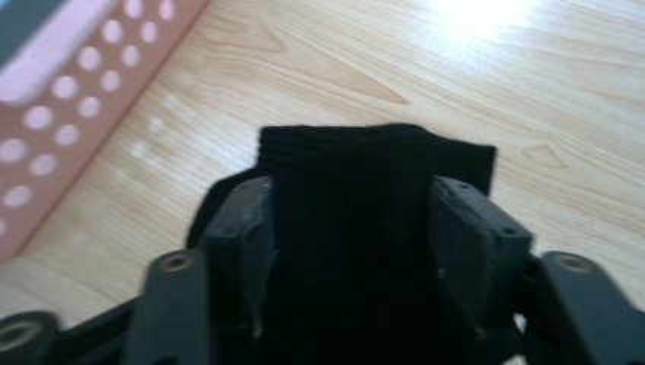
Please compute the straight-line distance between the pink perforated plastic basket at (69, 114) and pixel (228, 99). [millimetres] Answer: 69
What is the depth value of the pink perforated plastic basket at (69, 114)? [millimetres] Answer: 136
Pixel (31, 63) is how far from pixel (636, 260)? [millimetres] Answer: 260
Give an estimate of the distance between pixel (270, 145) and pixel (378, 92). [millimetres] Answer: 64
Between pixel (537, 108) and pixel (548, 142), how far is it? [millimetres] Answer: 19
Compute the depth of pixel (378, 92) in camera coordinates. [millimetres] Answer: 175
